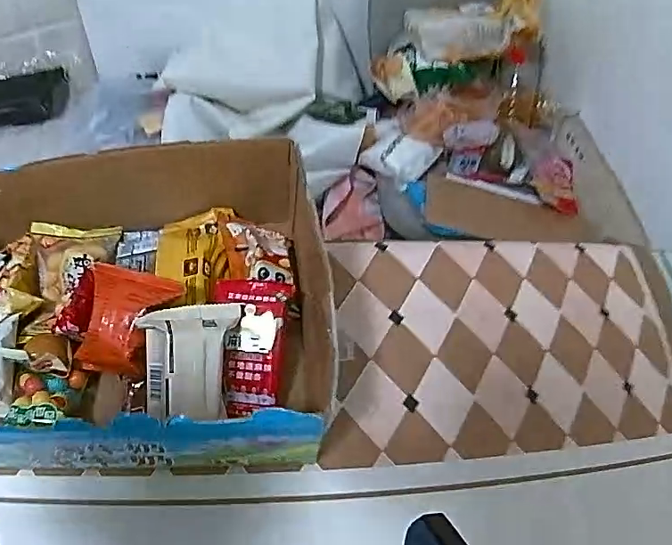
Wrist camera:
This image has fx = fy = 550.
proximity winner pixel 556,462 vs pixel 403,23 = Pixel 556,462
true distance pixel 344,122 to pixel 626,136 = 52 centimetres
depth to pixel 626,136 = 86 centimetres
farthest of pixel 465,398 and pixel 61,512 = Pixel 465,398
